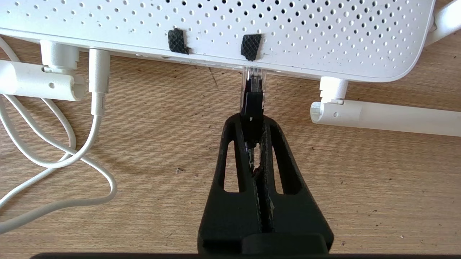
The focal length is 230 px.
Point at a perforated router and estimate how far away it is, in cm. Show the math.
Position in the image: (353, 40)
Opposite edges: (53, 40), (424, 40)
Span in pixels = 424 − 53 = 371 px
Actual span ≈ 16.8 cm
Distance from the camera = focal length × actual span / span in pixels = 230 × 16.8 / 371 = 10.4 cm
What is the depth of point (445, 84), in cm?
15.8
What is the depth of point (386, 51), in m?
0.109
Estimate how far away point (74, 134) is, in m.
0.133
